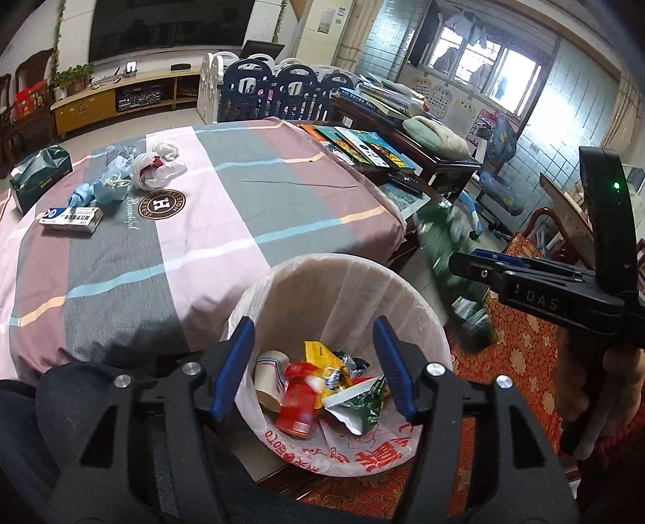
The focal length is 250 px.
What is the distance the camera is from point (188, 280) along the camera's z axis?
26.7 centimetres

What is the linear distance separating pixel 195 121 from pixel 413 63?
304.5cm

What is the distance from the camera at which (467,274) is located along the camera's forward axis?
0.161m

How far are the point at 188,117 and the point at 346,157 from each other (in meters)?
1.910

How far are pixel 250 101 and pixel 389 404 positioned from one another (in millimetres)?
1784

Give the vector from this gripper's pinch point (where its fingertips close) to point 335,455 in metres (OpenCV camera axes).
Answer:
(0.024, 0.162, 0.060)

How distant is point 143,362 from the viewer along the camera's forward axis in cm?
22.3

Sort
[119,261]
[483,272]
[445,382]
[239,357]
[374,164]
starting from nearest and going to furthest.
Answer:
[445,382]
[239,357]
[483,272]
[119,261]
[374,164]

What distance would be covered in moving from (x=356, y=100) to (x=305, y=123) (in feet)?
0.791

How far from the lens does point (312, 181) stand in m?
0.477

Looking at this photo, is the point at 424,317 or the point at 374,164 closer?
the point at 424,317

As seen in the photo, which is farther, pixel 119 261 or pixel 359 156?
pixel 359 156

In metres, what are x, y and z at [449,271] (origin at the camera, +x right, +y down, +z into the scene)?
(0.114, 0.011, 0.184)

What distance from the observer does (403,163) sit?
643 mm

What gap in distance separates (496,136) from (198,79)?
8.219 ft

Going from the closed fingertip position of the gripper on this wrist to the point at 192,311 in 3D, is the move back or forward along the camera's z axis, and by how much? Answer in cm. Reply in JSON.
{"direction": "forward", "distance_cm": 11.8}

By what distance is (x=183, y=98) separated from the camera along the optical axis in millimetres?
1735

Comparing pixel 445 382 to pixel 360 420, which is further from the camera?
pixel 360 420

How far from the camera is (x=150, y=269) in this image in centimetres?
26.0

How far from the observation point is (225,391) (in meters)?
0.075

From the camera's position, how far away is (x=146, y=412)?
6.0 cm

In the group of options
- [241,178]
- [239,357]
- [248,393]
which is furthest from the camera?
[241,178]

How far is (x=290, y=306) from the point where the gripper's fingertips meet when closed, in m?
0.208

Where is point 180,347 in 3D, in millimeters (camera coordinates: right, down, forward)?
(-158, 106, 254)

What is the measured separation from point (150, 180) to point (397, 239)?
18.06 inches

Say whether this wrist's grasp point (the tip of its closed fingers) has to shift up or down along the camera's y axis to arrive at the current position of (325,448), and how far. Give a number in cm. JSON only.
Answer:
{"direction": "down", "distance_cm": 16.7}

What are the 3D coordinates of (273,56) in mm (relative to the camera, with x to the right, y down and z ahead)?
(-440, -2297, 2082)
